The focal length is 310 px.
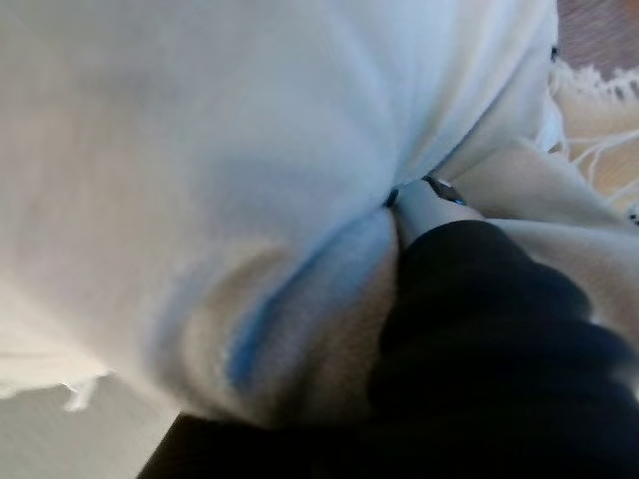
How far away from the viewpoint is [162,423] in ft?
1.634

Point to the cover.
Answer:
(240, 150)
